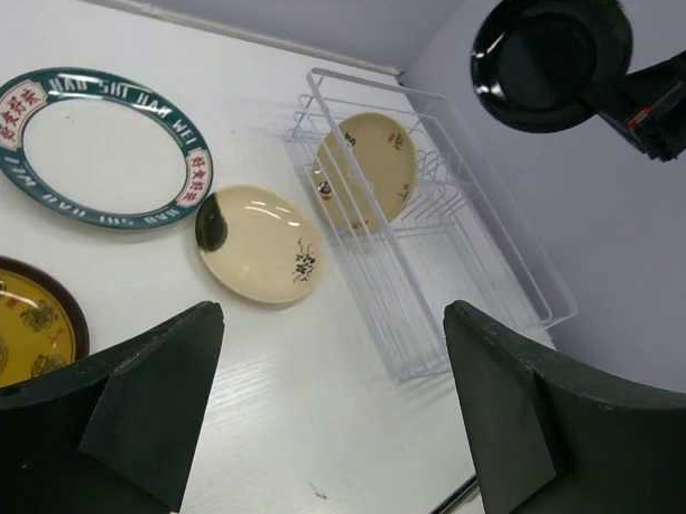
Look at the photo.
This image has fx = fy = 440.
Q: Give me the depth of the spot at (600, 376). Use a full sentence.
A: The camera depth at the spot at (600, 376) is 3.2 inches.
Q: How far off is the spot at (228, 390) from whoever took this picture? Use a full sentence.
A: From the viewpoint of this photo, the spot at (228, 390) is 15.6 inches away.
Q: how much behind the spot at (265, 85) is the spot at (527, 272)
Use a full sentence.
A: Relative to the camera, the spot at (527, 272) is deeper than the spot at (265, 85) by 6.3 inches.
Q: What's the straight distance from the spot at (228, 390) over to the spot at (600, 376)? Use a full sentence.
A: Between the spot at (228, 390) and the spot at (600, 376), the distance is 14.2 inches.
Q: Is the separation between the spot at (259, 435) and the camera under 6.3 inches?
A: No.
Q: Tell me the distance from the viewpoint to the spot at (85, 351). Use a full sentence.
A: The spot at (85, 351) sits 13.2 inches from the camera.
